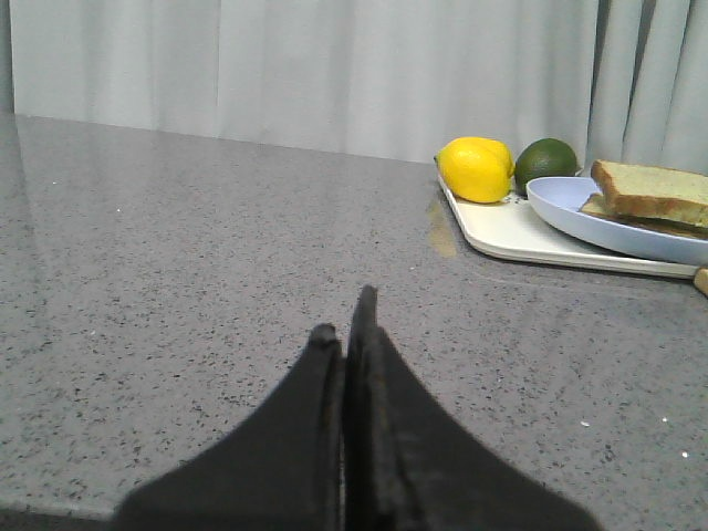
What's the distance from my viewpoint to point (357, 131)? Answer in a sentence.
Answer:
It's roughly 77.7 cm from the lens.
What's the depth to point (201, 367)? Tell me briefly.
Answer:
27.0 cm or so.
What's the camera's distance to point (467, 434)? Tell me briefly.
Answer:
Close to 7.3 cm.
Where along the depth axis is point (52, 455), counting from the camera? Tell me briefly.
Answer:
20.9 cm.
